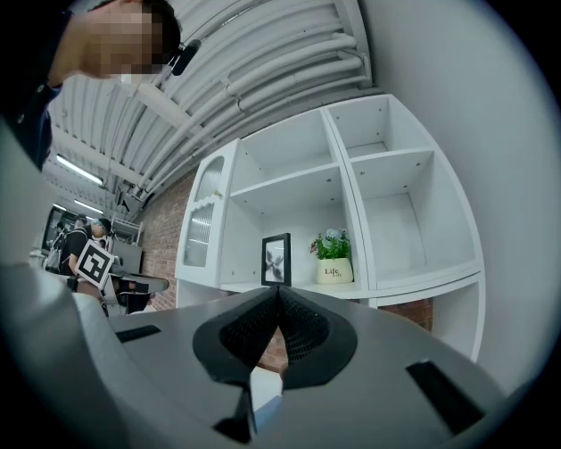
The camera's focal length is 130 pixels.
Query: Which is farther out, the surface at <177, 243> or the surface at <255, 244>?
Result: the surface at <177, 243>
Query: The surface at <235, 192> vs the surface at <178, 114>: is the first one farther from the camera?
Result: no
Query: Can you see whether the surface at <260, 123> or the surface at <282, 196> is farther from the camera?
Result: the surface at <260, 123>
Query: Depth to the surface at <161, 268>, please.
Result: about 1228 mm
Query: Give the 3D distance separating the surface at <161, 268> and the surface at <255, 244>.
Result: about 1479 mm
